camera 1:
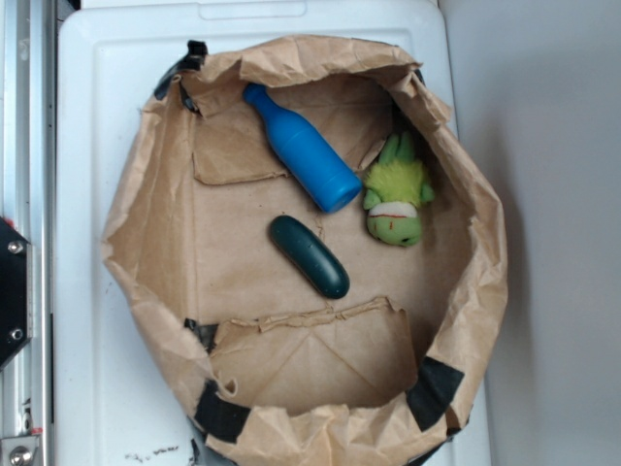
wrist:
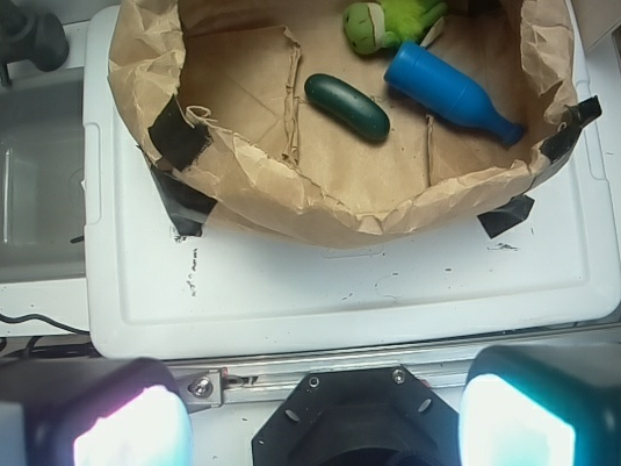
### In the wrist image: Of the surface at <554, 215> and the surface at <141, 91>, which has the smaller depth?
The surface at <141, 91>.

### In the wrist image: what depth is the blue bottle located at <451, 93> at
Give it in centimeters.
Close to 28.1 cm.

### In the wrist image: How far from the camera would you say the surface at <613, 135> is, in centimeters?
The depth is 30.9 cm.

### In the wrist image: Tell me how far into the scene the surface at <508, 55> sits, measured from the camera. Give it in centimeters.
Estimated at 29.3 cm.

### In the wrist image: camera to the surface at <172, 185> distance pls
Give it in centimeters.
About 21.2 cm.

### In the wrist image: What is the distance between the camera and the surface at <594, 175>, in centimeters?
It's 30.4 cm away.

